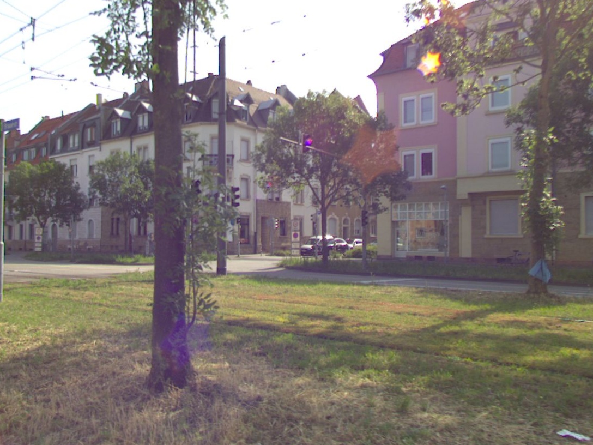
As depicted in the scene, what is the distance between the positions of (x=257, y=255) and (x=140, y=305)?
1578 inches

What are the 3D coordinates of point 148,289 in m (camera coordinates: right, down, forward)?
(-4.17, 1.82, 14.88)

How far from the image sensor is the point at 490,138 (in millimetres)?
33342

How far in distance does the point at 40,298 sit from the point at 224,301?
178 inches

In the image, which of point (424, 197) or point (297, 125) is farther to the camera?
point (424, 197)

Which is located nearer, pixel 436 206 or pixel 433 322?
pixel 433 322

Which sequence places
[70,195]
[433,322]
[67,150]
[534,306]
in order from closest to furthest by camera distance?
[433,322] < [534,306] < [70,195] < [67,150]

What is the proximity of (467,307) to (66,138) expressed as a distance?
59465mm

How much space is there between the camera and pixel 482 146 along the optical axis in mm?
33594

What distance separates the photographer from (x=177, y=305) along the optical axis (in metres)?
11.0

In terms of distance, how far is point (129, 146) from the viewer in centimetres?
5399

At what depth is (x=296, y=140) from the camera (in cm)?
2948

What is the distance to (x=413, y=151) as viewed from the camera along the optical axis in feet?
121

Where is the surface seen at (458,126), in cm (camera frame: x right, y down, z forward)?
(951, -557, 3436)

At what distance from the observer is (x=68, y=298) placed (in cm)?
1209

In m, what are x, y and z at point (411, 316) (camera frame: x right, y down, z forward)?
(1.91, 1.55, 9.58)

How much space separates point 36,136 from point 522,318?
76.8 metres

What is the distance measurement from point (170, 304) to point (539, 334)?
681 cm

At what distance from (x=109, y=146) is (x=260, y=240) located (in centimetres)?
1903

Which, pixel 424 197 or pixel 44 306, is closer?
pixel 44 306

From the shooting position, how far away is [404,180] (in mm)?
31131

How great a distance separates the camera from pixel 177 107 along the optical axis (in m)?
4.01

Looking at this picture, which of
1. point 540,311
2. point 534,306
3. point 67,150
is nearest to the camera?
point 540,311
